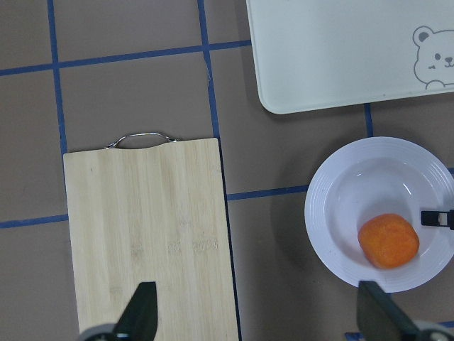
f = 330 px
I'm wondering whether the orange is less wide than 4 cm. Yes or no? -> no
Need depth of the white round plate from the camera. Use cm. A rough figure will do. Digits only. -> 50
